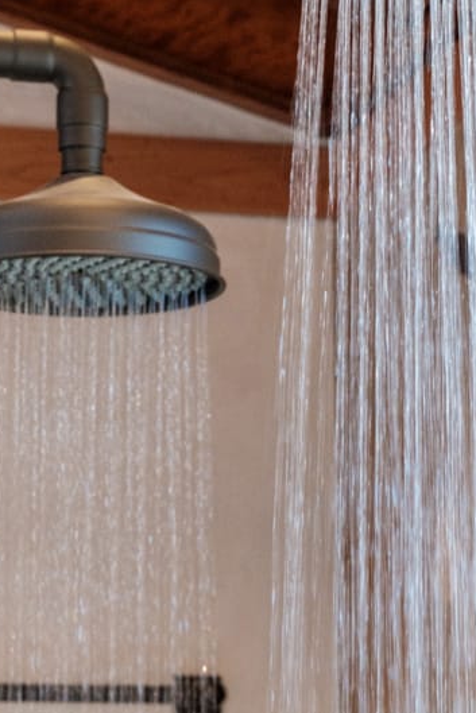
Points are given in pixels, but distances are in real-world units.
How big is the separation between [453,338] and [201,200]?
864 mm

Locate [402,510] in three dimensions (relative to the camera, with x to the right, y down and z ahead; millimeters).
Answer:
(337, 314, 3615)

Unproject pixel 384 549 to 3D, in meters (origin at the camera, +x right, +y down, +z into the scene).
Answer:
(0.31, 0.40, 3.69)

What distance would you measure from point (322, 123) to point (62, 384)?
2.62 feet

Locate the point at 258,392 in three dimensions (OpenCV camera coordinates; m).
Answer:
(0.05, 0.08, 3.97)

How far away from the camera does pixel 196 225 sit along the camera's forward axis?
1.87 meters

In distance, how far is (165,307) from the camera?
81.1 inches

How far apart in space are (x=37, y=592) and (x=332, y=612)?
2.13ft

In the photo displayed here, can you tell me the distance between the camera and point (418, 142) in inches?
123

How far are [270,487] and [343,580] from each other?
0.90ft

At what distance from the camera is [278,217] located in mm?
4069

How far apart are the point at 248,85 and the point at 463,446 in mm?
1042

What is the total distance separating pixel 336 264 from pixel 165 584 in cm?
81

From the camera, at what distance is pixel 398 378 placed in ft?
11.7

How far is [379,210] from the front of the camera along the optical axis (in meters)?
3.69

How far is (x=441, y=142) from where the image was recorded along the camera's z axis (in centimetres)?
311

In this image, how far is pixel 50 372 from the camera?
382 cm

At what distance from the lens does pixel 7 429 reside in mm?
3791
